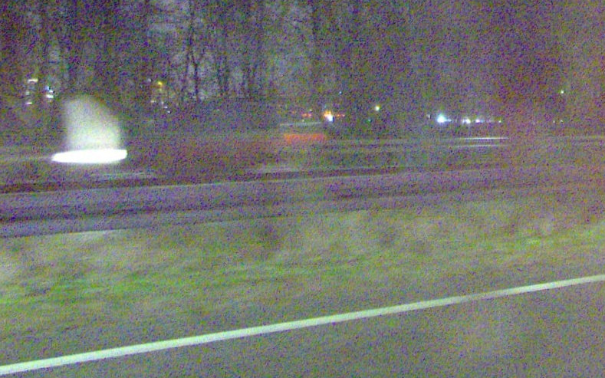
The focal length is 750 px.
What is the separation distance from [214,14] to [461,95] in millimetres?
9247

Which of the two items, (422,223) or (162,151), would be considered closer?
(422,223)

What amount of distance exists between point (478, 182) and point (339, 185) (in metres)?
1.62

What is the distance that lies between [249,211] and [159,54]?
2215 centimetres

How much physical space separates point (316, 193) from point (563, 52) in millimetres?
22281

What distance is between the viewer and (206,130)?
13281mm

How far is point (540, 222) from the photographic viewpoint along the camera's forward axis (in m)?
7.71

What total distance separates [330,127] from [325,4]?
8.75 m

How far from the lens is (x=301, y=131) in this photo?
553 inches

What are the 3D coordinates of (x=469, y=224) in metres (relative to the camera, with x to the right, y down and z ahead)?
(1.63, 0.33, 7.31)

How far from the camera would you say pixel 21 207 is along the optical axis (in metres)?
5.71

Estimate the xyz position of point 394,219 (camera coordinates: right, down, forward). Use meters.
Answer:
(0.88, 0.28, 7.23)

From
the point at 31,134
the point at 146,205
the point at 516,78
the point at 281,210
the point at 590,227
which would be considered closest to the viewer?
the point at 146,205

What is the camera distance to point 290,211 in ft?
22.8

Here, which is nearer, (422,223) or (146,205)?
(146,205)

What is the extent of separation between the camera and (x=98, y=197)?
19.3 feet

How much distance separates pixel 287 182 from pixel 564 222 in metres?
3.16

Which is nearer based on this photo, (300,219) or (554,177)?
(300,219)

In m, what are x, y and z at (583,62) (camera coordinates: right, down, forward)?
(9.99, -4.27, 25.78)

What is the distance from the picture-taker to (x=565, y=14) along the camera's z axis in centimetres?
2636

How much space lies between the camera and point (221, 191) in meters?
6.33

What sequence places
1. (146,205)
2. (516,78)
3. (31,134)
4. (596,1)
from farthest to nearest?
(516,78)
(596,1)
(31,134)
(146,205)

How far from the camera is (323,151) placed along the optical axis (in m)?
14.4
